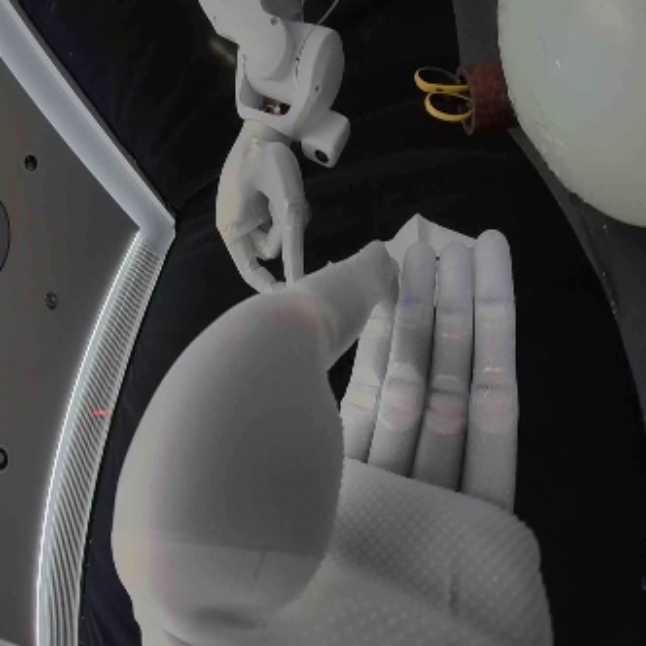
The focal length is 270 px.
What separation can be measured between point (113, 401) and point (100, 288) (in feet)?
1.524

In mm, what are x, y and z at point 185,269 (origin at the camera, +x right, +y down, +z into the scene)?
(-691, -222, 1218)

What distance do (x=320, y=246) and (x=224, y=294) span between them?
1.355ft

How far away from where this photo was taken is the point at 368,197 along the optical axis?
0.882 metres

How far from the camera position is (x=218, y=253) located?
113.4 cm

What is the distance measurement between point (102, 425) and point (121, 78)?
1356 mm

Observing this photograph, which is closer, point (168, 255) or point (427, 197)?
point (427, 197)

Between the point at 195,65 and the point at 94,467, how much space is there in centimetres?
156.8

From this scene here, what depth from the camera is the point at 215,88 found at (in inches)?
37.20

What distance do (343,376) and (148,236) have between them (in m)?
1.310

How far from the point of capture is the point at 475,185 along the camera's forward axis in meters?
0.721

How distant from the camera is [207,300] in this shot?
1.033m

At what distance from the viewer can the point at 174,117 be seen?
1.018 m

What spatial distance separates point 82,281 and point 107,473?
29.36 inches

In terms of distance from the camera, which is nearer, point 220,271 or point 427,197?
point 427,197

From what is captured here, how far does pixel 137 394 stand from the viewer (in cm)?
100.9

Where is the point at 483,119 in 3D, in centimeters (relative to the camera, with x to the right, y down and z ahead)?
(22.8, -23.1, 29.5)

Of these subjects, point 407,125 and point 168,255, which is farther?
point 168,255

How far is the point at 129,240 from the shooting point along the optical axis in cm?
117.5

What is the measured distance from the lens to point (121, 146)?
1063 millimetres

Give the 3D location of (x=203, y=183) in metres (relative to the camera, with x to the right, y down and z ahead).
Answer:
(-0.658, -0.627, 1.307)
